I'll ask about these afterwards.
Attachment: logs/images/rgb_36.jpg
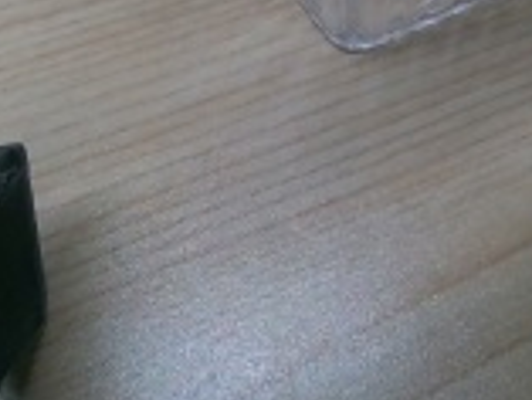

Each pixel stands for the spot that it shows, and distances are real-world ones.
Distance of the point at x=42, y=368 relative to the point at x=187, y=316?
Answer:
roughly 1.9cm
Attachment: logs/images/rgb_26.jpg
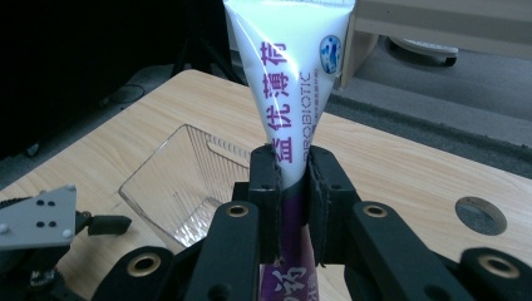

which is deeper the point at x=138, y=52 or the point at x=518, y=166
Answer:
the point at x=138, y=52
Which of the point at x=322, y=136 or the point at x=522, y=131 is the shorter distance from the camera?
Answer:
the point at x=322, y=136
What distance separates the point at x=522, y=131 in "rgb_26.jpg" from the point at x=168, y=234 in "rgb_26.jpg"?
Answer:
roughly 155.8cm
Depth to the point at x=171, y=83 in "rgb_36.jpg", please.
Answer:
roughly 11.1cm
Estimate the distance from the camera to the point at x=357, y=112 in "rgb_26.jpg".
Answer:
roughly 136.1cm
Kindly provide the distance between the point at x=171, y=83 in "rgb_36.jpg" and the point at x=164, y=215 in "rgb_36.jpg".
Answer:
roughly 2.1cm
